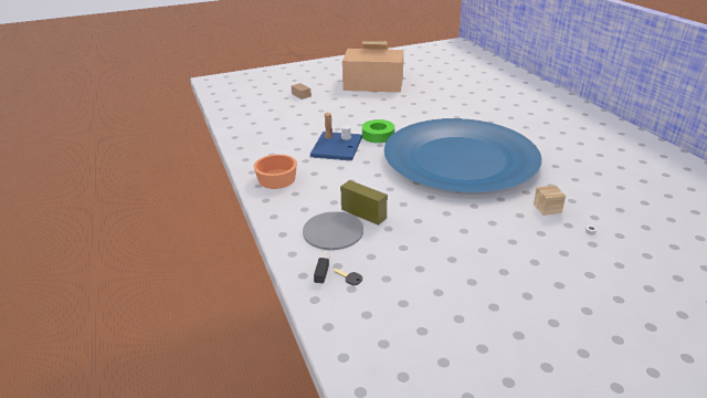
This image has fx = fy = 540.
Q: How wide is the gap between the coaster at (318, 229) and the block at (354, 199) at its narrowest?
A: 0.6 cm
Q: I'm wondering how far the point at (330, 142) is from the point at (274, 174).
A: 16.8 cm
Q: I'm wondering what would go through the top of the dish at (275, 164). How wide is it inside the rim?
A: 6.1 cm
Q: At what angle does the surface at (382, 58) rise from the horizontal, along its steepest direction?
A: 2°
